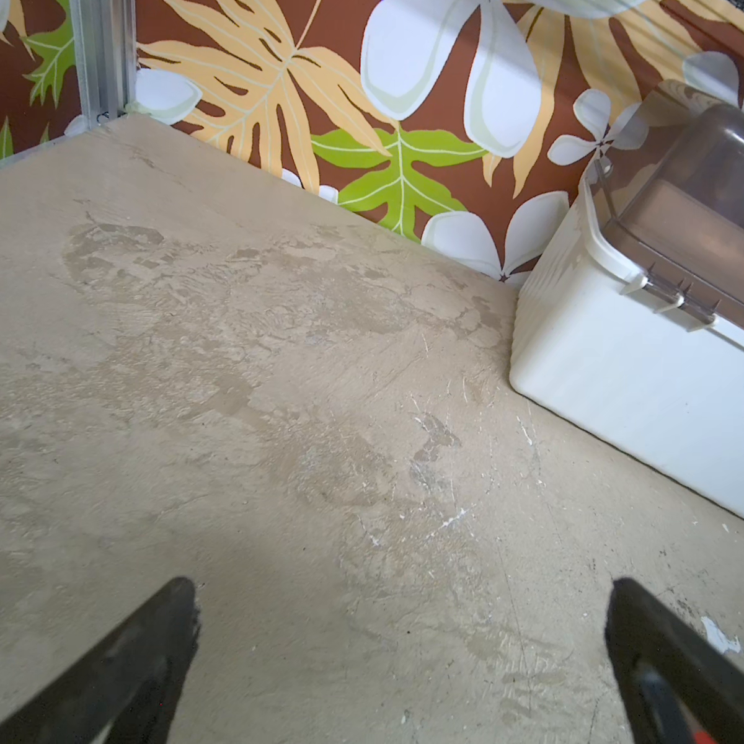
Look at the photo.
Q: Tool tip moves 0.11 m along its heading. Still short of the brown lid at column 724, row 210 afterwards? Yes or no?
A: yes
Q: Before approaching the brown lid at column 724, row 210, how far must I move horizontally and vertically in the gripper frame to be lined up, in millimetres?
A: right by 194 mm / up by 55 mm
